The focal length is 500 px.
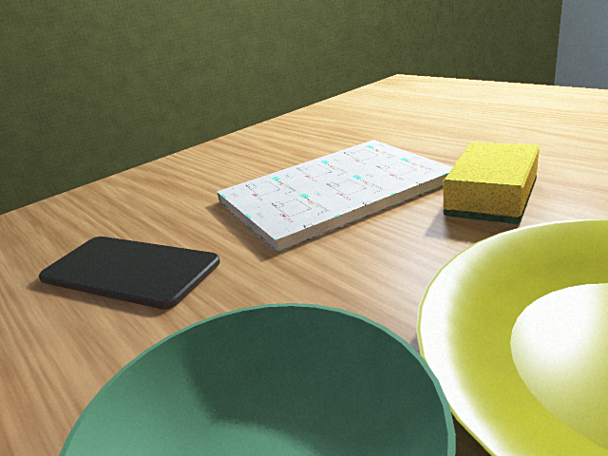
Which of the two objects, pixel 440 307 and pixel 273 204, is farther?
pixel 273 204

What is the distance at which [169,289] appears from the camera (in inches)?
15.75

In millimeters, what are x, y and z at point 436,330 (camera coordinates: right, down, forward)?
(79, 61, 297)

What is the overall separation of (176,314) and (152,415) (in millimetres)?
119

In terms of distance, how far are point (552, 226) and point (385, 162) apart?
224 mm

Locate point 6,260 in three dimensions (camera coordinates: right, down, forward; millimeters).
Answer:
(-303, 33, 504)

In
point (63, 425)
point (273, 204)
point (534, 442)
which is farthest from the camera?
point (273, 204)

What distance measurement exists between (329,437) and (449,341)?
90mm

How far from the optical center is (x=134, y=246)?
47.5 centimetres

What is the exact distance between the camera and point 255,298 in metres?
0.39

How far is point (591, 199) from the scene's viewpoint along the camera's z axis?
453 millimetres

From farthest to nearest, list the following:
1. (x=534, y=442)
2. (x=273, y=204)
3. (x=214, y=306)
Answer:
(x=273, y=204)
(x=214, y=306)
(x=534, y=442)

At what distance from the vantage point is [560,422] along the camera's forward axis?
0.25 meters

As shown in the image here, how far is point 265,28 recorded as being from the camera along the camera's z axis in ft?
8.11

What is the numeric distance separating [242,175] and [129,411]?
0.40 m

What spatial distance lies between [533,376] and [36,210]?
0.58 m

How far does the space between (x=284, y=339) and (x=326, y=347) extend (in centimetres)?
2.7

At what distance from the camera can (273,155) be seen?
2.232ft

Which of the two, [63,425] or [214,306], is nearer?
[63,425]

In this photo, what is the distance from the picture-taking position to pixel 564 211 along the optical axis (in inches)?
17.36

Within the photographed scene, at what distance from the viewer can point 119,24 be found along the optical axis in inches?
86.44

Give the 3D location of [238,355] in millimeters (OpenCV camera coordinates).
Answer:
(-39, 77, 300)

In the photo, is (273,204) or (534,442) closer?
(534,442)
